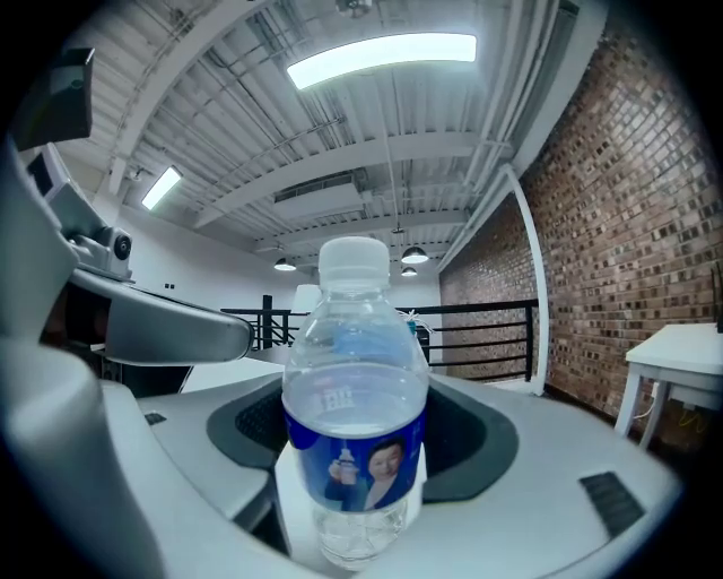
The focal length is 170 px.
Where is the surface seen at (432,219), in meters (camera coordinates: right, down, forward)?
(1.368, -1.315, 3.018)

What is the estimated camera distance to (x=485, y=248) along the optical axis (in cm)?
239.7

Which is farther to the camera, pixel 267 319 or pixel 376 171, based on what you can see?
pixel 267 319

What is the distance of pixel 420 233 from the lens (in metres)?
3.967

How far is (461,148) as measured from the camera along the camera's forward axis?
1362 millimetres

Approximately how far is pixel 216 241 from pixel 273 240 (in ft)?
4.407

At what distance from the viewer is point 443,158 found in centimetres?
177.5

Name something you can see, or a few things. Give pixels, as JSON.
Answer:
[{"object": "bottle", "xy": [356, 420]}]

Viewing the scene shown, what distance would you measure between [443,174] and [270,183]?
2429mm

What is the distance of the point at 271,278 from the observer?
15.111 ft

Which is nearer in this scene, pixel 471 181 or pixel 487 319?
pixel 471 181

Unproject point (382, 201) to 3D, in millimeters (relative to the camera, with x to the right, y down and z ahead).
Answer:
(375, -1525, 2809)

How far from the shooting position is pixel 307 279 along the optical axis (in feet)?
20.338

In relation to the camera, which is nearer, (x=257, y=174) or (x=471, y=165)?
(x=471, y=165)

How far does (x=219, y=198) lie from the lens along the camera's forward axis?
218.2 cm

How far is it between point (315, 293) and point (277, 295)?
4.452 metres

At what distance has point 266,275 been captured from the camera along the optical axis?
4.404 metres

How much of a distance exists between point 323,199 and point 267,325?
8.538 feet
